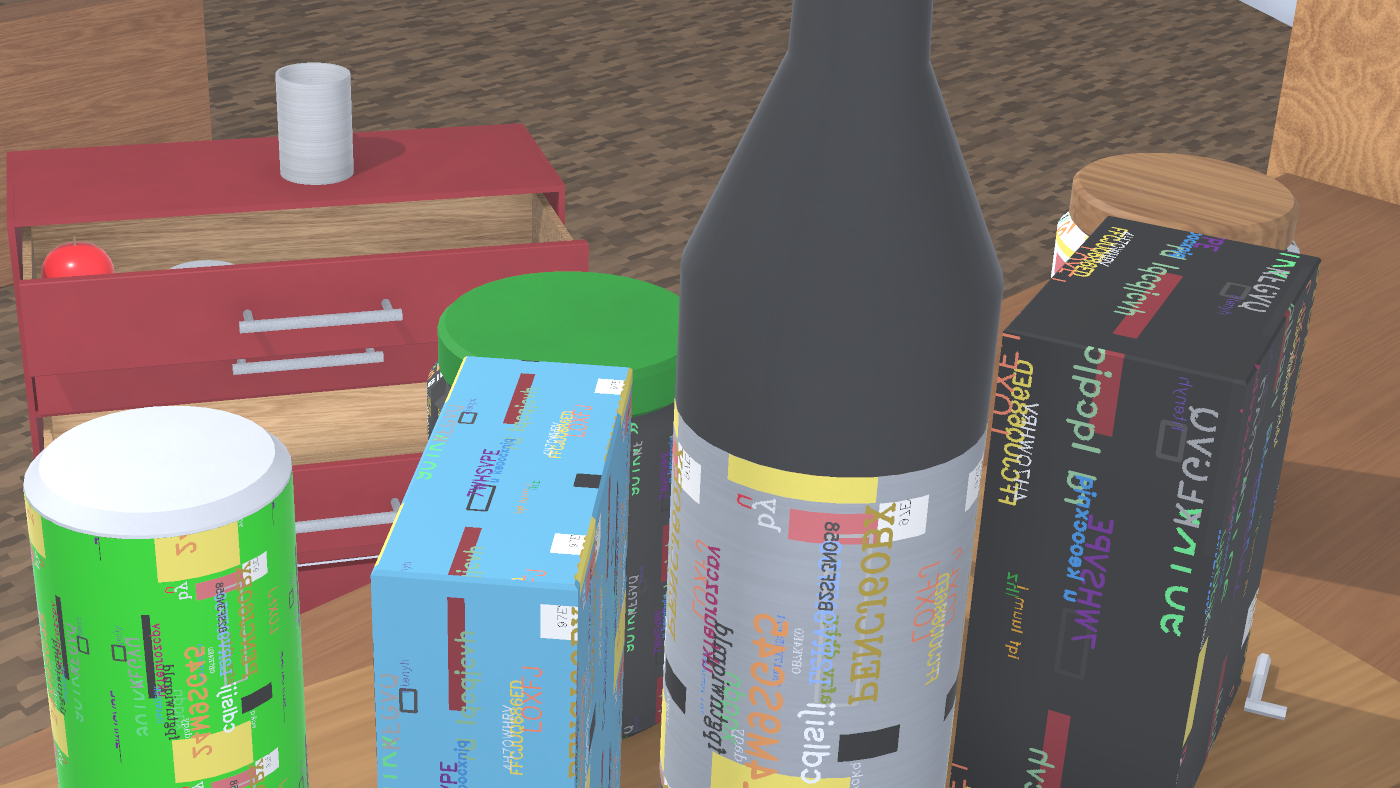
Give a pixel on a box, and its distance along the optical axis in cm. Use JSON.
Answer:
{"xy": [1128, 508], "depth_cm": 53.8}

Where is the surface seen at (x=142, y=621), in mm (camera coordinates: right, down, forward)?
(-136, 56, 493)

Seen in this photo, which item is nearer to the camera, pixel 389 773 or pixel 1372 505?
pixel 389 773

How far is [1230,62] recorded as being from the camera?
4.397 meters

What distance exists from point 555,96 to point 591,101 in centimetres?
7.6

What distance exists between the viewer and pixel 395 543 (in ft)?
1.206

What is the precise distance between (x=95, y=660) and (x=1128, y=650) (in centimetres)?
27.4

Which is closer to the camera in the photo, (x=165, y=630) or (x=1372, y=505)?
(x=165, y=630)

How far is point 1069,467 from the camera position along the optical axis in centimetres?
54.2

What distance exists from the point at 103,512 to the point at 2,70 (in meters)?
2.612

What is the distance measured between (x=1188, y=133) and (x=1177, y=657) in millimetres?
3534

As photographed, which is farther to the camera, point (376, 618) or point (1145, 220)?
point (1145, 220)

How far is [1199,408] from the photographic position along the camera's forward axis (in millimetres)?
519

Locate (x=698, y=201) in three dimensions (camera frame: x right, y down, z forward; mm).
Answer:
(-3, -332, 3480)

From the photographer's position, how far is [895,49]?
1.435ft

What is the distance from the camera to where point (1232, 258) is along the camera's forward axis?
587mm

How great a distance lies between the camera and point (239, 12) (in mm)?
4420

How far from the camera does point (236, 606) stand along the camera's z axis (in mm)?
502
